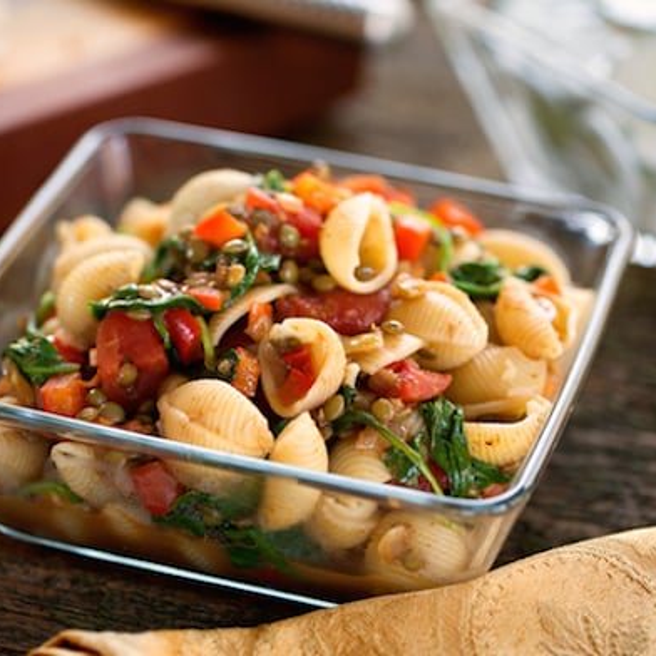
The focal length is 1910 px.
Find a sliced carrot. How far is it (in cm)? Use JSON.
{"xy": [318, 191], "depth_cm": 48.1}
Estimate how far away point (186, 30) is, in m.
0.625
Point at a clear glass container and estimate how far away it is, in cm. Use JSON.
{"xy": [231, 551], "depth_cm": 44.4}
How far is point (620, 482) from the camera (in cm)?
49.8
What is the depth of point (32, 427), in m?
0.435
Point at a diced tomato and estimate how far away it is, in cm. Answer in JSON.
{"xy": [337, 308], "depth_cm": 45.7}
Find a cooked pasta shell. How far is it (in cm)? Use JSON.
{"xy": [213, 430], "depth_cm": 43.0}
